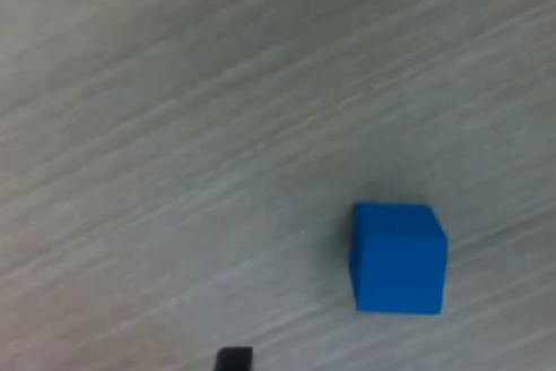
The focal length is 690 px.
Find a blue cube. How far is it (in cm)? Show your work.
Location: (399, 251)
Edge pixels: (396, 312), (401, 204)
Apparent size = sqrt((401 - 396)^2 + (312 - 204)^2) = 108 px
Physical size ≈ 3.4 cm
Depth = focal length * physical size / apparent size = 690 * 3.4 / 108 = 21.7 cm
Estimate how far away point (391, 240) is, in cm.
20.1
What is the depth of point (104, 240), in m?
0.226
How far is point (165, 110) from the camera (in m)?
0.214
